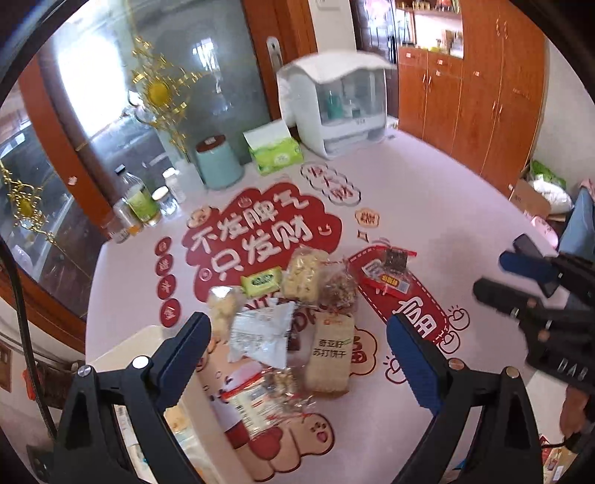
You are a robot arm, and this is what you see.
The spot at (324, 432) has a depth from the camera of 9.1 in.
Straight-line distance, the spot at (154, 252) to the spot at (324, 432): 20.9 in.
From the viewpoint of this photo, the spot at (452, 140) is 57.3 in away.
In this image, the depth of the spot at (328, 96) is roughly 18.5 in.
